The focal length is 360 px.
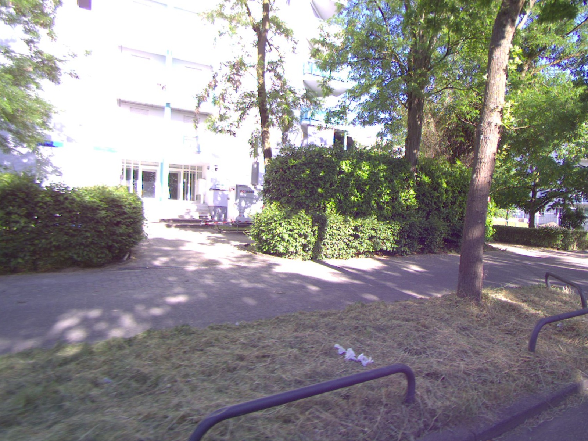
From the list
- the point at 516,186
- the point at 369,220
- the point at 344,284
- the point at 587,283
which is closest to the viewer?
the point at 344,284

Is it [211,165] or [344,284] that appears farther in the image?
[211,165]

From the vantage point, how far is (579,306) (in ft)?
16.3

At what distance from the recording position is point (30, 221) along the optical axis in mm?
6414

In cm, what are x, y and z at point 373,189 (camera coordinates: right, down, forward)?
(237, -89, 1061)

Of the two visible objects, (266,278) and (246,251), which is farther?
(246,251)

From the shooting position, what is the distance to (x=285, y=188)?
1029cm

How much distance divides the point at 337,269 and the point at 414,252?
13.6 feet

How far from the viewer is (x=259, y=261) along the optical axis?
847 cm

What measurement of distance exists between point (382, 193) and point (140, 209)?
259 inches

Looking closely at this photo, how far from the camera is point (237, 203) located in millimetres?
16191

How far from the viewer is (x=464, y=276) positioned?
4879 mm

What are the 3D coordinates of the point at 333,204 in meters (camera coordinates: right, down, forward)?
(1.13, -0.44, 10.12)

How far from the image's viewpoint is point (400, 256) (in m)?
10.0

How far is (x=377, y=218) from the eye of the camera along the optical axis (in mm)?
10262

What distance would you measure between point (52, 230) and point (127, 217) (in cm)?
137

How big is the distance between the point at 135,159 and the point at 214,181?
6562mm

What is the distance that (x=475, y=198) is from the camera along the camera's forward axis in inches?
188

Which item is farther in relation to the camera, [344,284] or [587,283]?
[587,283]

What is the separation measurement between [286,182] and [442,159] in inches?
255

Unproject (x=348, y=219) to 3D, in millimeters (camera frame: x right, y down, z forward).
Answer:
(1497, -25, 9726)

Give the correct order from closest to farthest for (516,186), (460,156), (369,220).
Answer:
(369,220), (460,156), (516,186)

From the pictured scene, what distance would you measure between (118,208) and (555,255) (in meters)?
13.7
